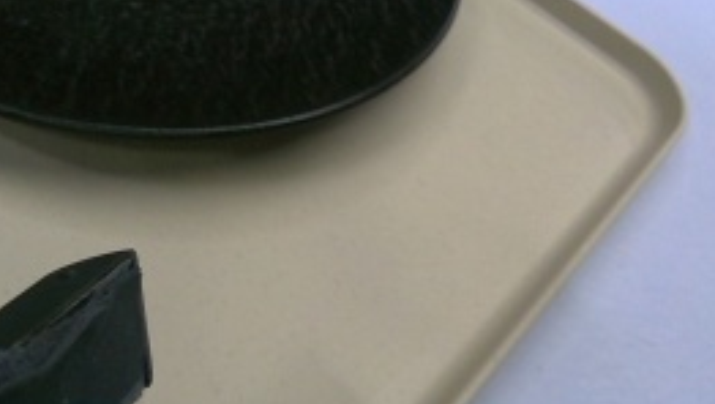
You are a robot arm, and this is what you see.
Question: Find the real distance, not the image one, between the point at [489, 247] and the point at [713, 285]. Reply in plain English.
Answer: roughly 0.080 meters

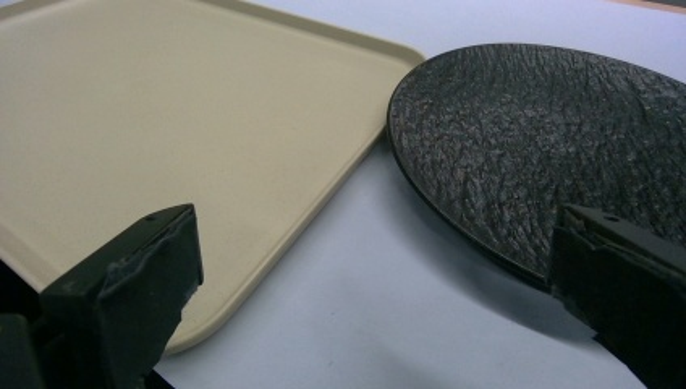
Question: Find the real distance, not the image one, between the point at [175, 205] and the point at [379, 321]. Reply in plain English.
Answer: roughly 0.120 meters

